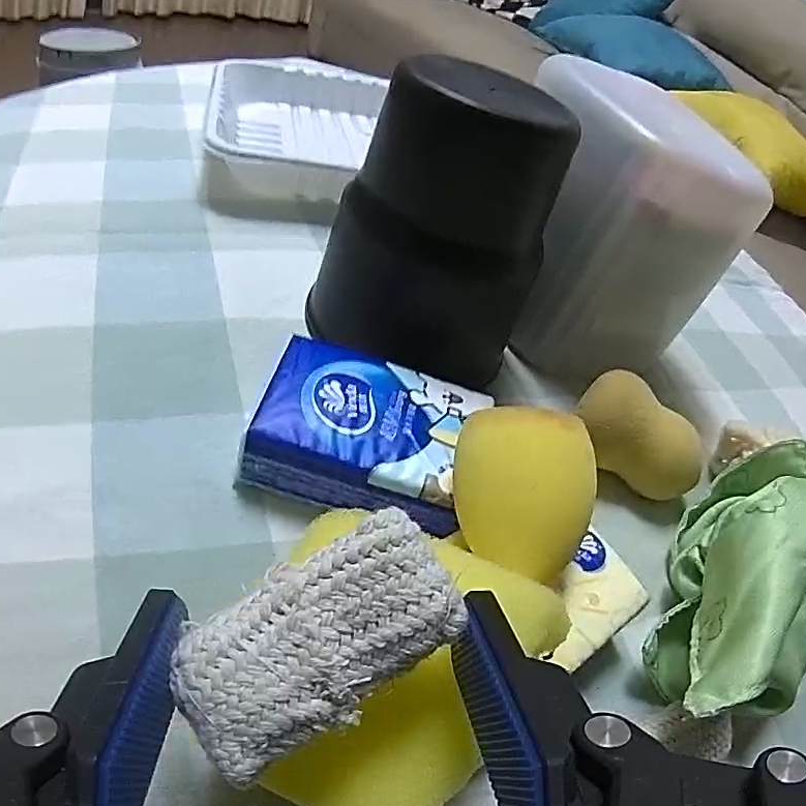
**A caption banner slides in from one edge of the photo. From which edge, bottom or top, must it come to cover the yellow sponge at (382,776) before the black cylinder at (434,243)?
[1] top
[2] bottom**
[2]

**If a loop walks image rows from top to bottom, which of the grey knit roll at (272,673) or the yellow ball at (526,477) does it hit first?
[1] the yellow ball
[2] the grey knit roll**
[1]

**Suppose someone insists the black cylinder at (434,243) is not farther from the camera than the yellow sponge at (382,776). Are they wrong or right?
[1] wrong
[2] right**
[1]

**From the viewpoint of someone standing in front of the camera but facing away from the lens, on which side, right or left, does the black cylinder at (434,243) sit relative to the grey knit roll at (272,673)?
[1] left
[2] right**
[2]

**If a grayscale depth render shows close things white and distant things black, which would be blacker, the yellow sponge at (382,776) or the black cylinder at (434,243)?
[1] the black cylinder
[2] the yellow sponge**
[1]

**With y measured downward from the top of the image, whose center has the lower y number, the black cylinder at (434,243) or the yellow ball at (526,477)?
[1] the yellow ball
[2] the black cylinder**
[2]

